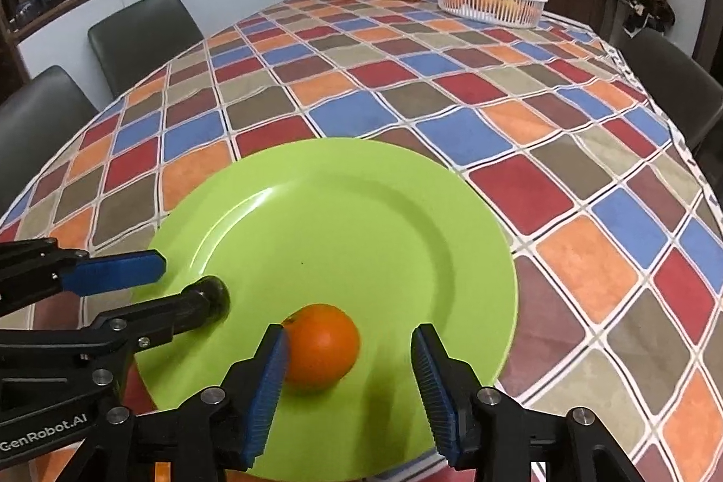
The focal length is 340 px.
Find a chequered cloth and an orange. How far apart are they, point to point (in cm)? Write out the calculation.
Chequered cloth: pixel (611, 185), depth ≈ 22.8 cm
Orange: pixel (322, 334), depth ≈ 13.3 cm
Difference in the image plane ≈ 25.9 cm
Depth difference = 22.8 - 13.3 = 9.5 cm
Total distance = sqrt(difference in the image plane^2 + depth difference^2) = sqrt(25.9^2 + 9.5^2) = 27.6 cm
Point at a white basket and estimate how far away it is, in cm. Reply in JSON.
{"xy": [491, 1], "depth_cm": 50.9}
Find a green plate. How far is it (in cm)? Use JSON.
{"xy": [365, 227], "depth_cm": 20.7}
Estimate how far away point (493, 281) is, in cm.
16.3
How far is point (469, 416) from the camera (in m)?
0.069
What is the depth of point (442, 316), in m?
0.163
